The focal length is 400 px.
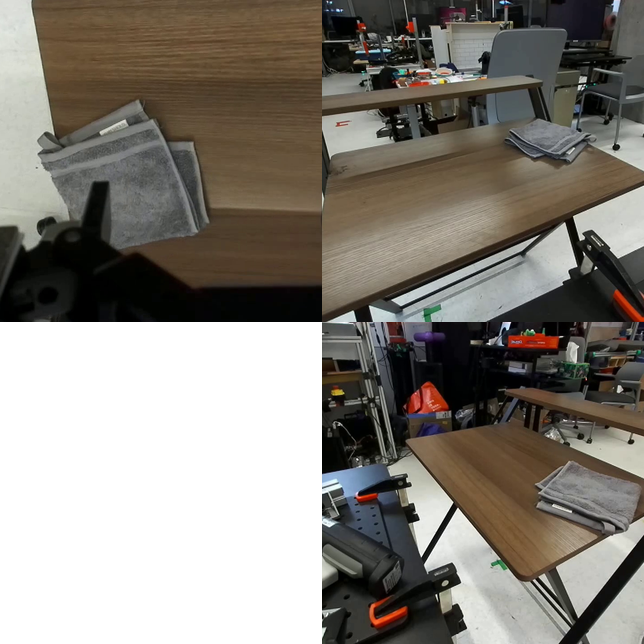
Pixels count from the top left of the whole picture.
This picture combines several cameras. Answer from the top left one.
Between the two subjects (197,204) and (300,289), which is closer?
(300,289)

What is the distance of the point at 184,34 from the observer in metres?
0.420

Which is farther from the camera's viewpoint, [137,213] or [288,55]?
[137,213]

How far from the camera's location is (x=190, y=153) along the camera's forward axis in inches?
18.88

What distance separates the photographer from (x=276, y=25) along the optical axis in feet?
1.308

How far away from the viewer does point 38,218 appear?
1.399 meters

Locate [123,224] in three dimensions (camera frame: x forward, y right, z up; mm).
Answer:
(522, -50, -83)

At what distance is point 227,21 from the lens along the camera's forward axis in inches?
15.96

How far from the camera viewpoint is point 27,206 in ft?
4.522

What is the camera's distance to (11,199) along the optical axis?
137.6cm

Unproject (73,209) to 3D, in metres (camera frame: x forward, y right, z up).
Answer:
(0.519, -0.115, -0.064)

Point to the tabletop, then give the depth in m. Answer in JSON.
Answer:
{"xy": [292, 92], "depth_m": 0.428}

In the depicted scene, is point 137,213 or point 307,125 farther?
point 137,213

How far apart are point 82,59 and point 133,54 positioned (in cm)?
6.2

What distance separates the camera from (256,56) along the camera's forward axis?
0.417m

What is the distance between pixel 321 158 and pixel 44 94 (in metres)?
0.908
